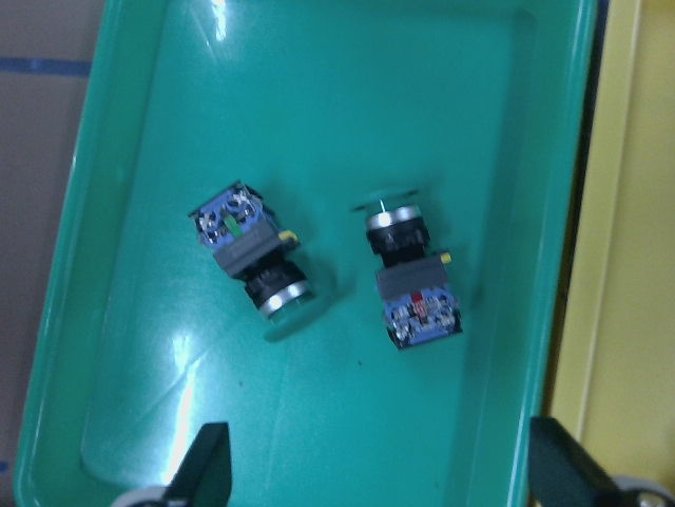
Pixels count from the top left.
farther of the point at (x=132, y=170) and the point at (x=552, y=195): the point at (x=132, y=170)
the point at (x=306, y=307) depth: 10.4 inches
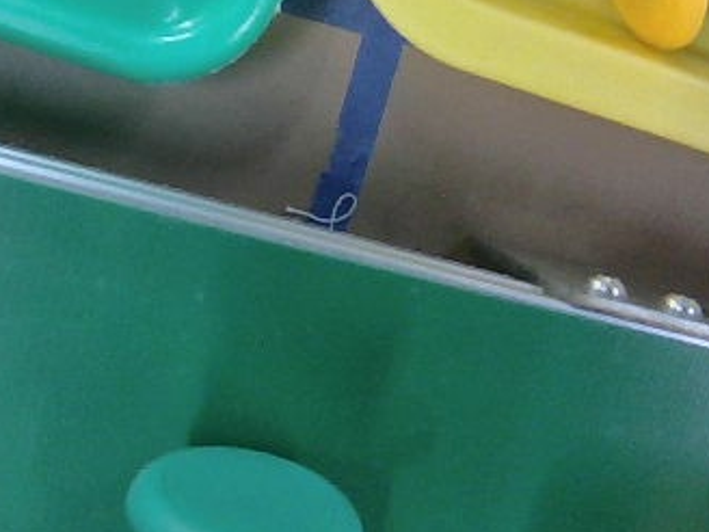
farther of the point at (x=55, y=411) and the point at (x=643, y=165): the point at (x=643, y=165)
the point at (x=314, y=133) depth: 9.4 inches
